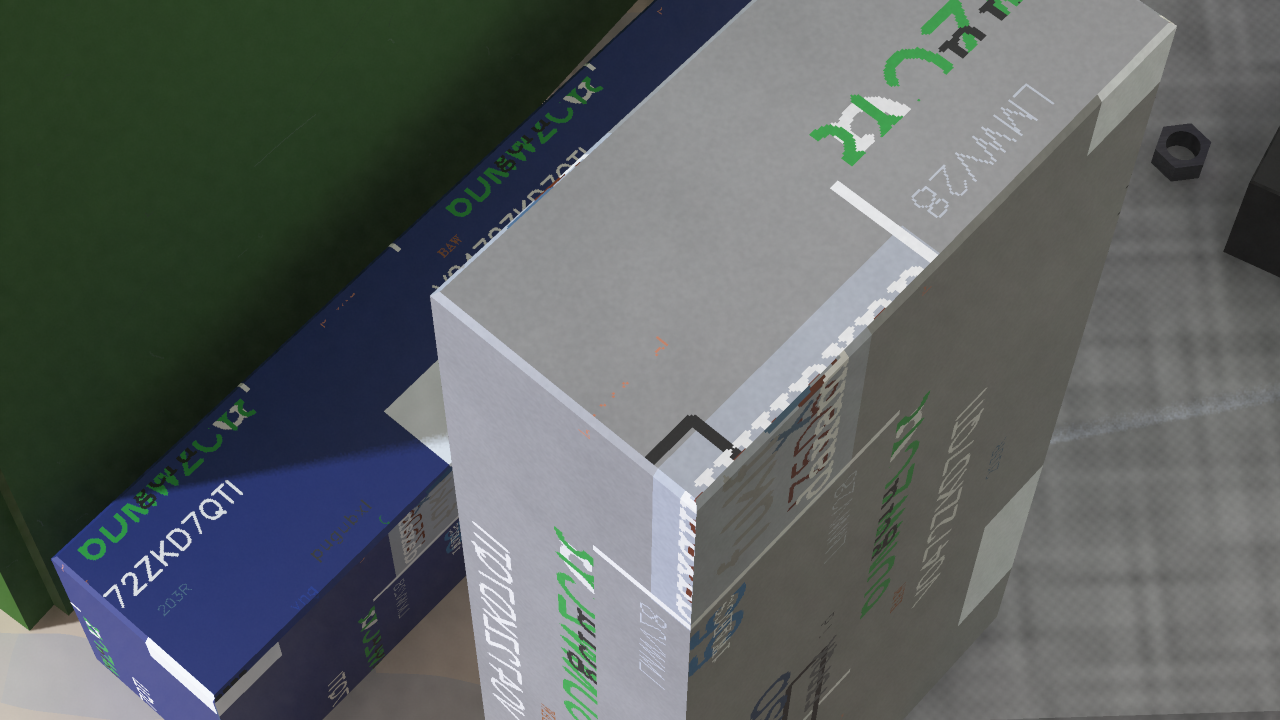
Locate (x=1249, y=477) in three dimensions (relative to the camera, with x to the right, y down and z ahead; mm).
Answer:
(111, 21, 486)

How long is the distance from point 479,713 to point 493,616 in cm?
9.7

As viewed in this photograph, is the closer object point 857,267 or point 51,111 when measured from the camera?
point 857,267

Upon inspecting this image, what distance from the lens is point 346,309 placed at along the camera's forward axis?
17.72 inches

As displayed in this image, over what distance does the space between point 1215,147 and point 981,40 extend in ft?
0.72

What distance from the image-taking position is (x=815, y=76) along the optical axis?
0.31m

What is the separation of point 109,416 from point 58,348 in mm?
30

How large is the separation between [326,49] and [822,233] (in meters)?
0.15

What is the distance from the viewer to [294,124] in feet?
1.44

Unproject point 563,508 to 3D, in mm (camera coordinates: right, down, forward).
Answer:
(-9, 18, 315)

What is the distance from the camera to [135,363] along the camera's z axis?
43.8cm

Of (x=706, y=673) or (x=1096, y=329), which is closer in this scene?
(x=706, y=673)

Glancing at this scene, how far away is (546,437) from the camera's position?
302 mm

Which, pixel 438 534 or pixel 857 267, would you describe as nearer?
pixel 857 267

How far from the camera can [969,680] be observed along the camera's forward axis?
467mm

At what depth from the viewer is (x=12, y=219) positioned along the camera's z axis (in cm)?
38.1

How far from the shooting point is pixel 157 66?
1.284 ft

